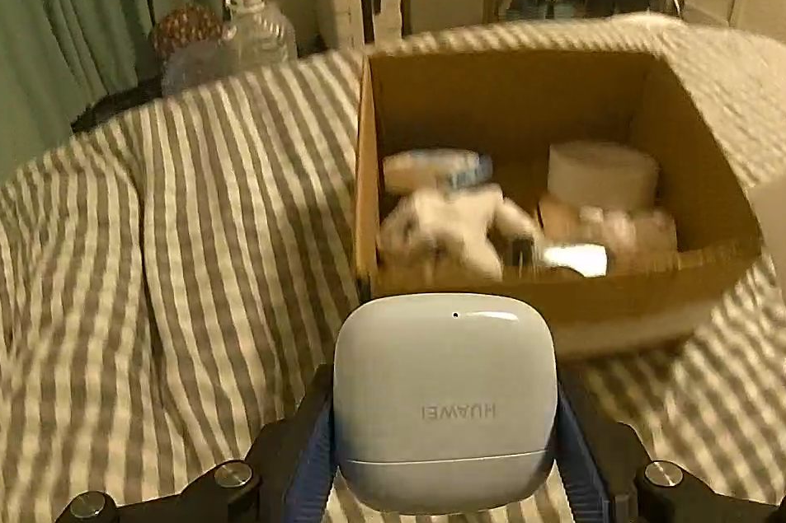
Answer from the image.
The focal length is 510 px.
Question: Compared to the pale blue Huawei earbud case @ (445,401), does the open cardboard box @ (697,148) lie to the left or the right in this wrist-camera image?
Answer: right

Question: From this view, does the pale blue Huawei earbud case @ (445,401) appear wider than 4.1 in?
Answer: no

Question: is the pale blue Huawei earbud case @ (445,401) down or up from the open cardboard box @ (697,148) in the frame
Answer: down

